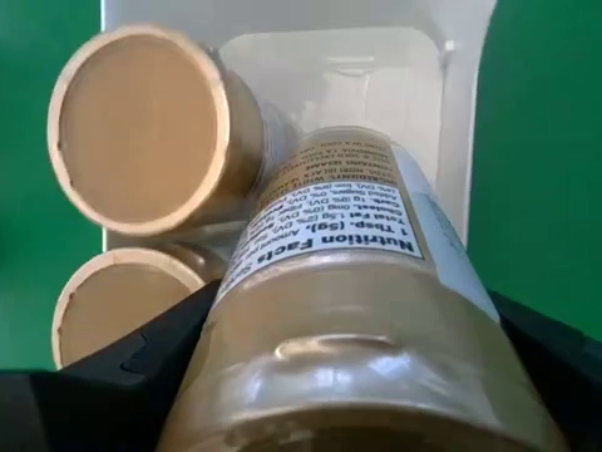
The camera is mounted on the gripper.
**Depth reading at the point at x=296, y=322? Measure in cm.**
6.0 centimetres

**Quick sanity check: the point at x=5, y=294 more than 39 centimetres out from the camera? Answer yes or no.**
No

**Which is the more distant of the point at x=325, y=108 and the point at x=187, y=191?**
The point at x=325, y=108

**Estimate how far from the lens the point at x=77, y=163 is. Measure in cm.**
11.1 centimetres

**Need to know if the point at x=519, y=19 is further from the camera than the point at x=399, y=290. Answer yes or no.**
Yes

